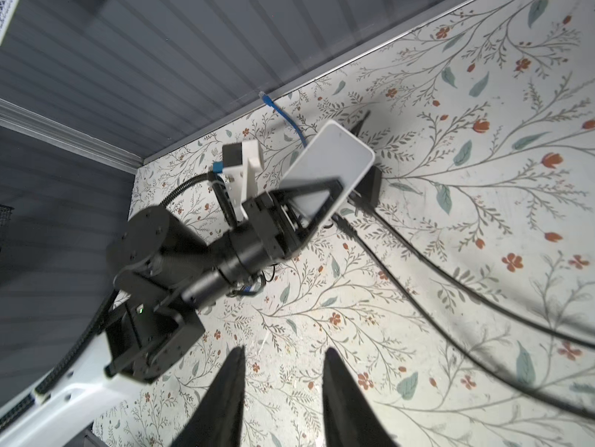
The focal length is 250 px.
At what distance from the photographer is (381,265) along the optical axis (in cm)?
33.8

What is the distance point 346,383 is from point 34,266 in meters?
0.866

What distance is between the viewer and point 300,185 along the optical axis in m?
0.282

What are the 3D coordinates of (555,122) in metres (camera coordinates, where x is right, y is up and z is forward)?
(0.268, 0.099, 0.275)

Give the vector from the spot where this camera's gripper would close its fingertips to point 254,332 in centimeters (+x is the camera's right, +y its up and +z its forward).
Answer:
(-6.8, -12.4, 33.2)

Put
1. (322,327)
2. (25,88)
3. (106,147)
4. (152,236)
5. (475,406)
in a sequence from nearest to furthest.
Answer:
(152,236) < (475,406) < (322,327) < (25,88) < (106,147)

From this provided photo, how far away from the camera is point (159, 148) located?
78.2 centimetres

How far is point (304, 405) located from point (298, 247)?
241mm

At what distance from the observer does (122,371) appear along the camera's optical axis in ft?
0.735

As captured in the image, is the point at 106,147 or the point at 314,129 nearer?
the point at 314,129

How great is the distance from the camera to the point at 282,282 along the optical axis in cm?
41.5

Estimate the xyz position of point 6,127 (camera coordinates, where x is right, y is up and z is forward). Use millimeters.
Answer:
(-729, 226, 580)

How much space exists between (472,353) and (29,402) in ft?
1.365

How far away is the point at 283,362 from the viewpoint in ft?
1.270

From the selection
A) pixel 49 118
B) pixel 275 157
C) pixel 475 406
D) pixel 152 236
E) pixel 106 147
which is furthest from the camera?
pixel 106 147

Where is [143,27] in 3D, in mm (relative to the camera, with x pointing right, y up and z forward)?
(-263, 312, 406)

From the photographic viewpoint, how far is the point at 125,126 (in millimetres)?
665

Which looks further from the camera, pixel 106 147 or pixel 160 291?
pixel 106 147

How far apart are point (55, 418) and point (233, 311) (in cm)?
27.0

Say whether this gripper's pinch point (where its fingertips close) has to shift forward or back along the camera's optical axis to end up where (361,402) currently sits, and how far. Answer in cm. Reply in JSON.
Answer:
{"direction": "back", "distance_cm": 2.6}

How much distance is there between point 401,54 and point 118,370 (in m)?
0.507

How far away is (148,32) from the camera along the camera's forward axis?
0.415 meters

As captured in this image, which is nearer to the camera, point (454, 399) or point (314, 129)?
point (454, 399)

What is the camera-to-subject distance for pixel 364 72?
410 mm

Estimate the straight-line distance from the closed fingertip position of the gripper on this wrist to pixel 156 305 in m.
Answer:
0.190

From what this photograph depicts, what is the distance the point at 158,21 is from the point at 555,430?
0.684 meters

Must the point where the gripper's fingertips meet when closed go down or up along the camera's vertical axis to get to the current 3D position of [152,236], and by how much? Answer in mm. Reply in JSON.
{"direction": "up", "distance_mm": 38}
